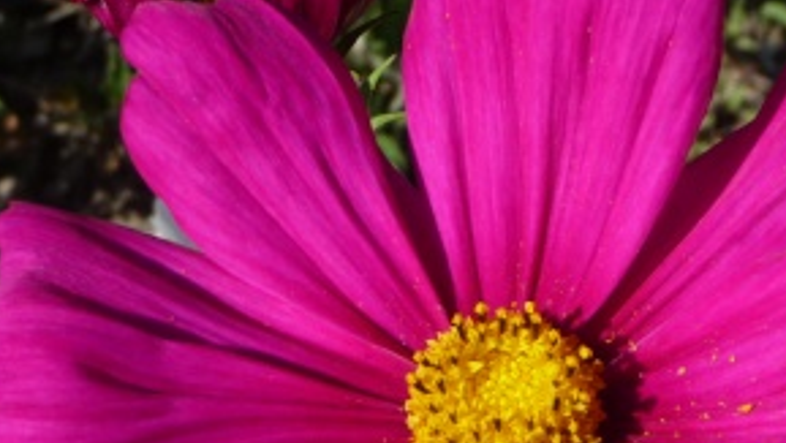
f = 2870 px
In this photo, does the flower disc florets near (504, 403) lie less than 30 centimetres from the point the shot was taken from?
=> yes
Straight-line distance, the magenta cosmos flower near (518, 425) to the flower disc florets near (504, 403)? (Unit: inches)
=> 0.1 inches
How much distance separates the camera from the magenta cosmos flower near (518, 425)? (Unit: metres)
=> 0.229 metres
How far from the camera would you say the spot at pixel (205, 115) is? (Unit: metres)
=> 0.222 metres
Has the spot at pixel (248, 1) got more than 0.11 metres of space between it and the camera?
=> yes
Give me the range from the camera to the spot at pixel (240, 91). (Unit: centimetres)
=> 22.2 centimetres
